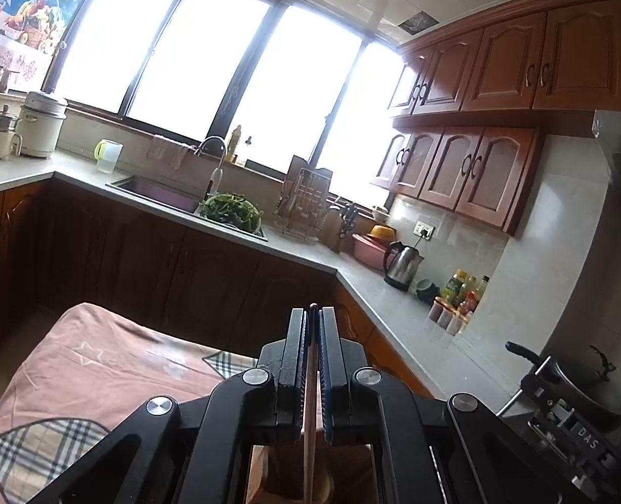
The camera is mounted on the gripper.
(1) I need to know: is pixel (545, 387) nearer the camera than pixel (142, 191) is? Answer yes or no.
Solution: Yes.
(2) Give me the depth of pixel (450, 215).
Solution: 5.4 ft.
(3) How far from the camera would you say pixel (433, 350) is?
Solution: 3.1 ft.
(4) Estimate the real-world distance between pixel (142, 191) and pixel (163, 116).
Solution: 2.2 ft.
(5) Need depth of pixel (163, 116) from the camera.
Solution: 5.7 ft.
